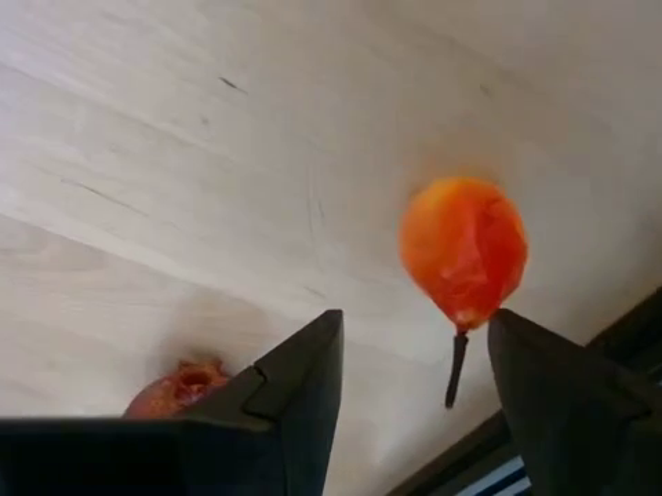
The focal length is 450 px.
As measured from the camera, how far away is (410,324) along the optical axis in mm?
140

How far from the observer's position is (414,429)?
0.18m

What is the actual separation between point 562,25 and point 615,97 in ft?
0.07

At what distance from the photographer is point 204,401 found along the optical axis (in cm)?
6.5

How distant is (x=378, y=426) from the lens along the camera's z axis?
18.3cm

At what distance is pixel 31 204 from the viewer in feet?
0.43

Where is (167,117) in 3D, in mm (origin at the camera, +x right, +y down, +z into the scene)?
(-37, -30, 107)

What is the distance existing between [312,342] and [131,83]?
2.76 inches

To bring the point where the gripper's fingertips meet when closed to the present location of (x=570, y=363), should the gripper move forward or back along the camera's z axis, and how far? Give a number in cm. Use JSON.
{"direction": "back", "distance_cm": 3.7}

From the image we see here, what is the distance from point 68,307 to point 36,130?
6.8cm

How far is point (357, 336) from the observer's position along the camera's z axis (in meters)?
0.15

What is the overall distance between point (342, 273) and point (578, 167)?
68 millimetres

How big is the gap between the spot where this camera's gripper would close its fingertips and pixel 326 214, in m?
0.04

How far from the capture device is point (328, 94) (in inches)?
3.83

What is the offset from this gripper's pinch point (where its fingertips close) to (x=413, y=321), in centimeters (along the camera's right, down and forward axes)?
(0.5, 0.4, 3.1)

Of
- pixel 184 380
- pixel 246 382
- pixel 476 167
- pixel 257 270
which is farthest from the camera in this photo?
pixel 184 380

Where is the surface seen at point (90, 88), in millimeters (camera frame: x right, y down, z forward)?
(-54, -36, 106)

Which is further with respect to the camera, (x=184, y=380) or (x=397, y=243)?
(x=184, y=380)

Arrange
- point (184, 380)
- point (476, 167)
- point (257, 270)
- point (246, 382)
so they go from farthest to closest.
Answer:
1. point (184, 380)
2. point (257, 270)
3. point (476, 167)
4. point (246, 382)

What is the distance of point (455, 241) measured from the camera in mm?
92

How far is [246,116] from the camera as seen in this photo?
104 millimetres

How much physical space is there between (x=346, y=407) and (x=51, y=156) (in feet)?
0.42

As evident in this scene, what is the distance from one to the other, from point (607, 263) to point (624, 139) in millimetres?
37

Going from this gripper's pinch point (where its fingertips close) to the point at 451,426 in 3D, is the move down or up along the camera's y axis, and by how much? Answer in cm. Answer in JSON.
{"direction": "down", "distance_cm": 5.3}

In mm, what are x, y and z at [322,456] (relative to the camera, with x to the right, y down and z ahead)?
(-1, 39, 83)

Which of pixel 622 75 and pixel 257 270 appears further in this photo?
pixel 257 270

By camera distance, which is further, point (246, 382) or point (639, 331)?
point (639, 331)
